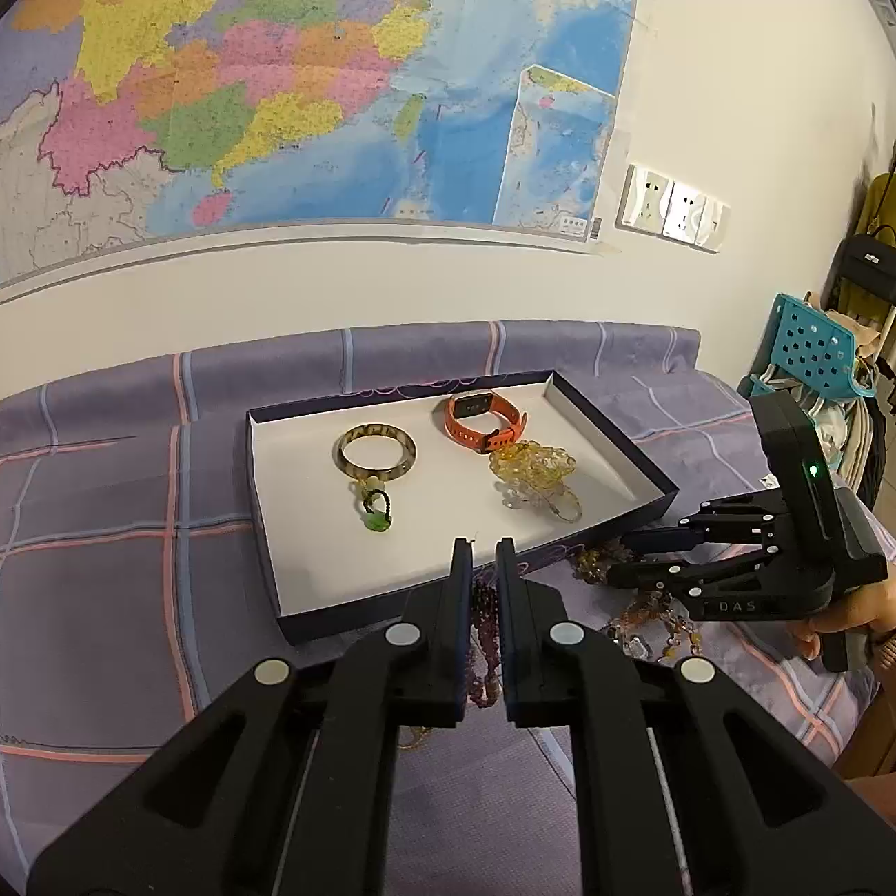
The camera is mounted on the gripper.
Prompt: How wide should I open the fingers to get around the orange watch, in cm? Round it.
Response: Roughly 7 centimetres.

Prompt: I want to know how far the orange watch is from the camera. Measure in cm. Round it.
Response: Roughly 38 centimetres.

